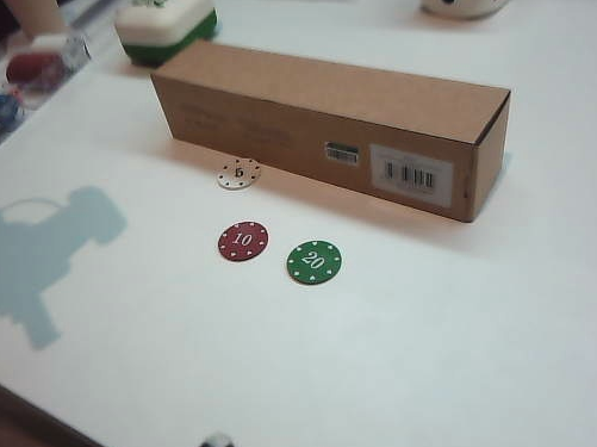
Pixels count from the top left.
how wide the dark red chip near [243, 241] is? (Unit: cm) Answer in a sentence.
Measured across, the dark red chip near [243, 241] comes to 3.8 cm.

Estimate the physical length of the brown rectangular box near [416, 141] from the picture. (Unit: cm) Answer in a sentence.
The longest side of the brown rectangular box near [416, 141] is approximately 29.1 cm.

What's the camera's distance to the dark red chip near [243, 241]? (Unit: cm) Answer in a sentence.
The image puts the dark red chip near [243, 241] at a depth of 40.8 cm.

open gripper how much for the brown rectangular box near [416, 141]? (Unit: cm) Answer in a sentence.
The estimated width of the brown rectangular box near [416, 141] is 9.1 cm.

